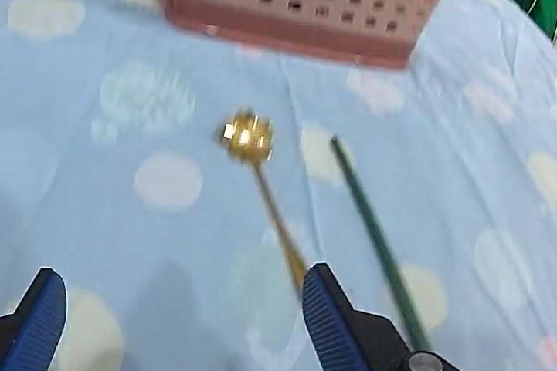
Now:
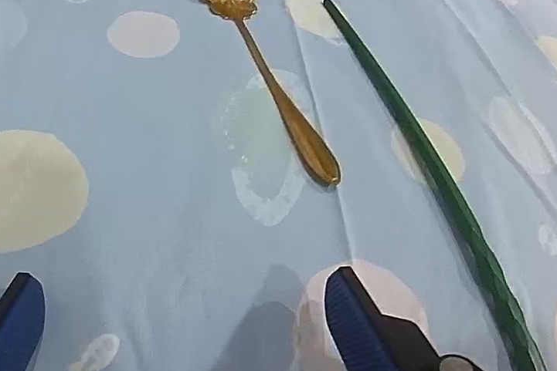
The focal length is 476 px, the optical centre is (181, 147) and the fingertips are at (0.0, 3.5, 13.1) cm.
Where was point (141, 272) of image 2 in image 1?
out of view
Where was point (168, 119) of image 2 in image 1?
[192, 279]
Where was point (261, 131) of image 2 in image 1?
[272, 288]
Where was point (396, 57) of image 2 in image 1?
[393, 200]
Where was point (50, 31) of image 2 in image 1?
[79, 176]
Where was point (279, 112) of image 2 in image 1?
[289, 268]
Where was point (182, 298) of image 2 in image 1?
out of view
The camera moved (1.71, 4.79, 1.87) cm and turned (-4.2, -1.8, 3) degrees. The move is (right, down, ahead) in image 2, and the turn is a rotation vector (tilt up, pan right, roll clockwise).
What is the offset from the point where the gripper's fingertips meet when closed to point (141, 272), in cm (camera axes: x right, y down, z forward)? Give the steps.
Same point in image 1: out of view, so can't triangulate
Depth by eye ≈ 13.1 cm
Right of the camera = (x - centre x) · depth / focal length = (141 - 181) · 13.1 / 476 = -1.1 cm
Down from the camera = (y - centre y) · depth / focal length = (272 - 147) · 13.1 / 476 = 3.4 cm
Offset = (right, down, depth) - fingertips = (-1.1, 3.4, 13.1) - (0.0, 3.5, 13.1) = (-1.1, -0.1, 0.0) cm
Between the fingers? yes
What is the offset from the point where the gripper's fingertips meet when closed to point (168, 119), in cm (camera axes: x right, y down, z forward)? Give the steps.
Same point in image 1: (192, 279)
Lens distortion: small
Corrected for the turn = (192, 279) rotated by (4.2, 1.8, -3) degrees = (213, 241)
Shift in y = 241 - 119 = 122 px
Pixels from centre = 241 - 147 = 94 px
Depth = (focal length · move down - pixels from centre · move ahead) / shift = (476 · 4.79 - 94 · 1.87) / 122 = (2280.04 - 175.78) / 122 = 2104.26 / 122 = 17.2 cm
Right of the camera = (x - centre x) · depth / focal length = (168 - 181) · 17.2 / 476 = -0.5 cm
Down from the camera = (y - centre y) · depth / focal length = (119 - 147) · 17.2 / 476 = -1.0 cm
Offset = (right, down, depth) - fingertips = (-0.5, -1.0, 17.2) - (0.0, 3.5, 13.1) = (-0.5, -4.5, 4.1) cm
Between the fingers? no
